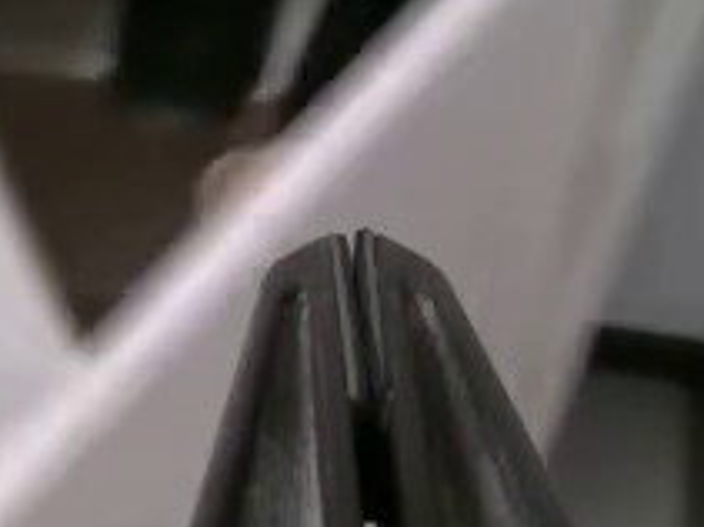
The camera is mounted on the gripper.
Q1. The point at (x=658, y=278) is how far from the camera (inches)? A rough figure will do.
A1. 40 inches

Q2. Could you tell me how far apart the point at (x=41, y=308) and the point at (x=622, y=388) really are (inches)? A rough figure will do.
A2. 27 inches

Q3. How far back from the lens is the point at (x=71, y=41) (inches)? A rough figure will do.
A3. 22 inches

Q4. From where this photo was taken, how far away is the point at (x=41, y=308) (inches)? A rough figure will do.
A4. 25 inches

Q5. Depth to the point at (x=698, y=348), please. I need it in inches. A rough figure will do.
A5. 43 inches

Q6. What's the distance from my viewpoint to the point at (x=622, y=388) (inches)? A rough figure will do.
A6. 45 inches

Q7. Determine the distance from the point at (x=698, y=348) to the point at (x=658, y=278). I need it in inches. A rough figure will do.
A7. 5 inches

